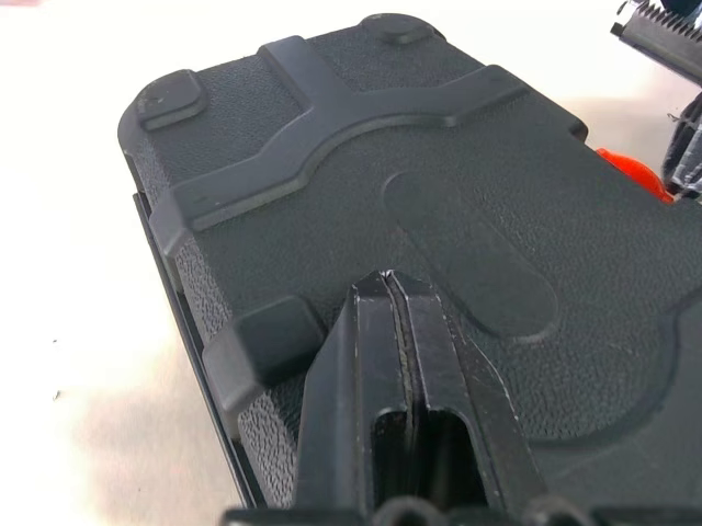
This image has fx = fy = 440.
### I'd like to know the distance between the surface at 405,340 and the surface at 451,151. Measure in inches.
It's about 3.5 in.

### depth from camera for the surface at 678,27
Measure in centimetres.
I'd estimate 16.0 cm.

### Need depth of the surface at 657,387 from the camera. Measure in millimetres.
The depth is 97 mm.

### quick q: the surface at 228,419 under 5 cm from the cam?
No

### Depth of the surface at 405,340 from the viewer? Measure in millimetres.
Maybe 68 mm.

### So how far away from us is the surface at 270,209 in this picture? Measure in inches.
Depth: 4.8 in.

